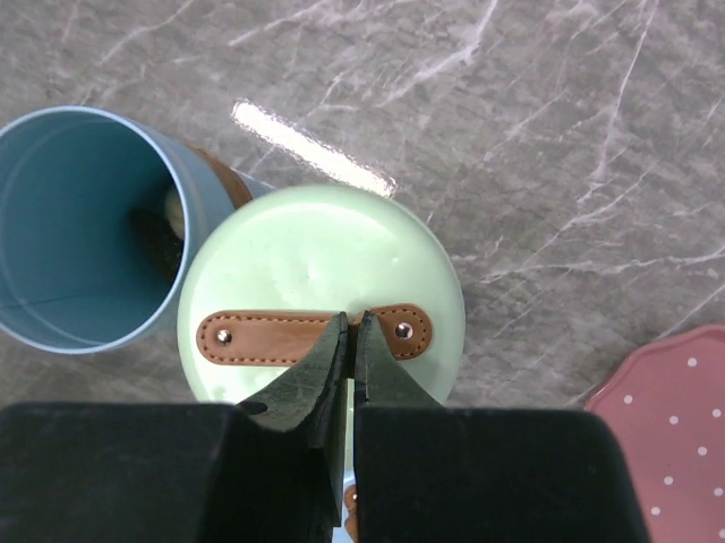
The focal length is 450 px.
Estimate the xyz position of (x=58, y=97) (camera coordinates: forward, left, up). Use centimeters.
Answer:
(34.2, 24.3, 13.3)

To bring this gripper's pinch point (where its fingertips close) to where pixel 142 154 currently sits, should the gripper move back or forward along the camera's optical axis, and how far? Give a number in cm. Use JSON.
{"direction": "forward", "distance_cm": 10.4}

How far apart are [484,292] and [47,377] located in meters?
0.35

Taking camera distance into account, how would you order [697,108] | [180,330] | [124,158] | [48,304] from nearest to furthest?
1. [180,330]
2. [48,304]
3. [124,158]
4. [697,108]

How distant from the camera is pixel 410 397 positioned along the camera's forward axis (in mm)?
80

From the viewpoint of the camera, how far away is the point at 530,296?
0.33 metres

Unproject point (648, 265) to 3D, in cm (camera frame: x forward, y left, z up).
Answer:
(32.1, -20.1, 0.3)

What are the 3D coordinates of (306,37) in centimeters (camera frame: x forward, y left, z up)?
(32.7, 4.8, 17.1)

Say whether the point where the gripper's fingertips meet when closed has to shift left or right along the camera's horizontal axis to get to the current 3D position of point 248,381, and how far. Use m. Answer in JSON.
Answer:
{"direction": "left", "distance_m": 0.039}

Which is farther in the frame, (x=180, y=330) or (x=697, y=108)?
(x=697, y=108)

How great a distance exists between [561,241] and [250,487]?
1.059ft

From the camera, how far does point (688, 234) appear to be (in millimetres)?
318

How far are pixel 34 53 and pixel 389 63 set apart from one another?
0.28 m

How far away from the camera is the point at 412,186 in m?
0.33

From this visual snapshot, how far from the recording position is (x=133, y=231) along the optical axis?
30.0 centimetres

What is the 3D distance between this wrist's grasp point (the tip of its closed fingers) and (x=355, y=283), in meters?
0.01

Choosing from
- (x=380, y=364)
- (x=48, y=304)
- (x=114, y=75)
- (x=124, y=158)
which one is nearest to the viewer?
(x=380, y=364)

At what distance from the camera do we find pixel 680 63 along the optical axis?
31.1 centimetres

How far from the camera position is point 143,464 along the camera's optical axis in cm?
3.1

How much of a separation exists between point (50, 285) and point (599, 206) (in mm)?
346

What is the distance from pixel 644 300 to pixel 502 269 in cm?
10.5

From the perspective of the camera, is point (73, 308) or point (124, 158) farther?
point (124, 158)

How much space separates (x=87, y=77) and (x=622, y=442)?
1.596 ft

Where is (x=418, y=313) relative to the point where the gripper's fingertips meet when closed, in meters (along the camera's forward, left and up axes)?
(0.002, -0.021, 0.003)

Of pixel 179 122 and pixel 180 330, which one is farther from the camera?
pixel 179 122

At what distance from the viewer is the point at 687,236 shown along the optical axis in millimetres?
318

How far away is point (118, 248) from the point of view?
0.936 feet
